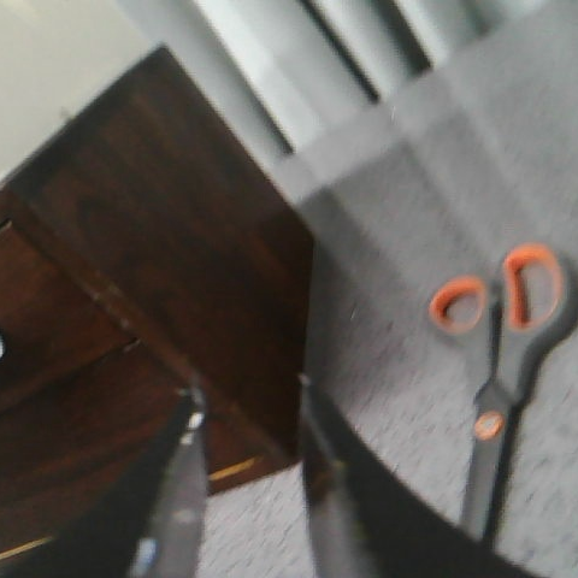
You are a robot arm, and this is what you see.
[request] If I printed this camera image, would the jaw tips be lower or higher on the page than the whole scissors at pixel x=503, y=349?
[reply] The jaw tips are lower in the camera image.
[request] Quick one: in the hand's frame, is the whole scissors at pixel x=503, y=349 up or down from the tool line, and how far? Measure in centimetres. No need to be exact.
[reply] Move the gripper 6 cm down.
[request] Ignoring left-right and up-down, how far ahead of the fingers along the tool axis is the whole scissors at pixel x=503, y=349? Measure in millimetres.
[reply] The whole scissors at pixel x=503, y=349: 144 mm.
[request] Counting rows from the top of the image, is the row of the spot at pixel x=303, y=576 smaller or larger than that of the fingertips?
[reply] The row number is larger for the spot at pixel x=303, y=576.
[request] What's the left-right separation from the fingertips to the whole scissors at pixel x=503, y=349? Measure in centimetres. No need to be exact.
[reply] Looks like 12 cm right.
